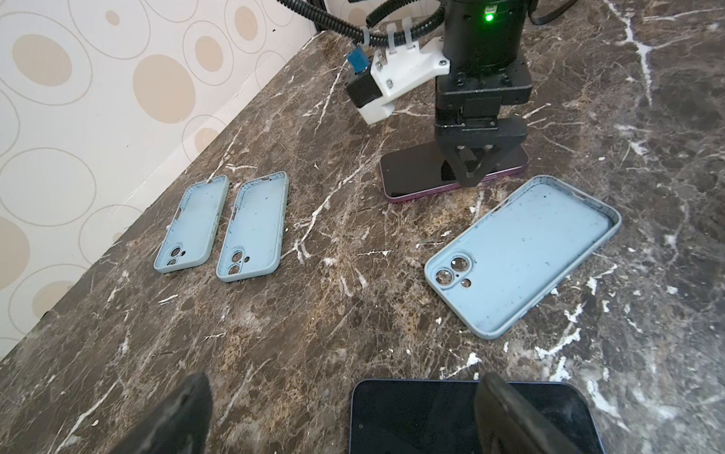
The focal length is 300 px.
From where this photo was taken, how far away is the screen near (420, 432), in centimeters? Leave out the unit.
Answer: 20.8
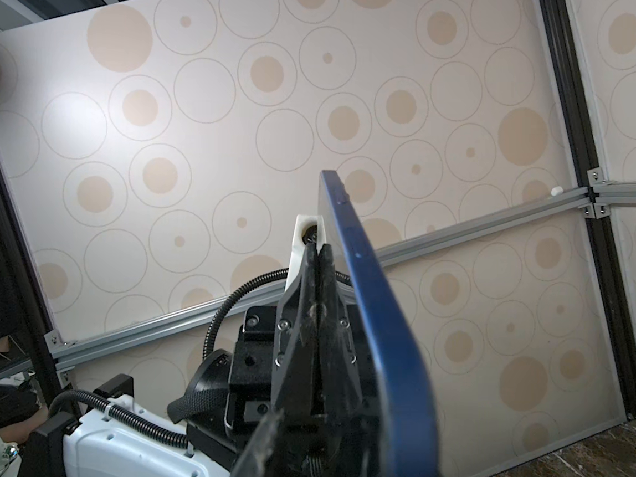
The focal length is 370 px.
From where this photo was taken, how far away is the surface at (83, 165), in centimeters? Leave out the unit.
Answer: 65.3
